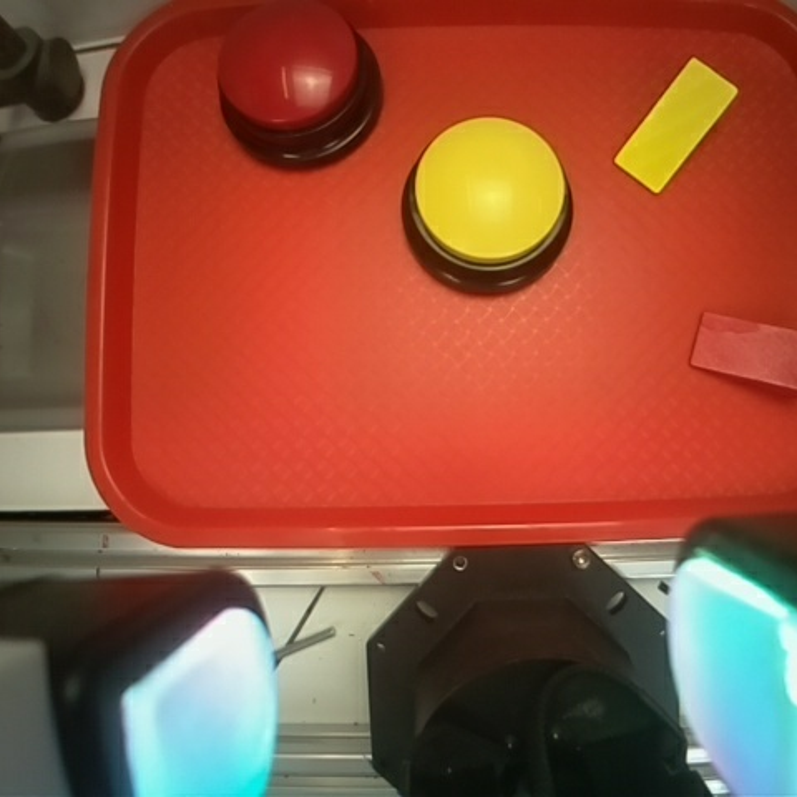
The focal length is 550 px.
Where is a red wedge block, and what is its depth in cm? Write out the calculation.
Pixel: (761, 354)
Edge pixels: (757, 382), (768, 325)
Size in pixels = √((768 - 757)² + (382 - 325)²) = 58 px
Actual size ≈ 3.0 cm
Depth = focal length · actual size / size in pixels = 550 · 3.0 / 58 = 28.4 cm
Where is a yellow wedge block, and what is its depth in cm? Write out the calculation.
Pixel: (676, 127)
Edge pixels: (636, 178), (717, 72)
Size in pixels = √((717 - 636)² + (178 - 72)²) = 133 px
Actual size ≈ 6.8 cm
Depth = focal length · actual size / size in pixels = 550 · 6.8 / 133 = 28.1 cm
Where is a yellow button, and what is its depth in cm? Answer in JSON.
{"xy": [490, 190], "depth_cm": 25.8}
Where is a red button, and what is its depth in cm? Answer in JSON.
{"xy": [291, 65], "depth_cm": 26.7}
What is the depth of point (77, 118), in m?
0.301
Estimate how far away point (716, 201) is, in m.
0.299
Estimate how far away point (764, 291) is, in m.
0.297
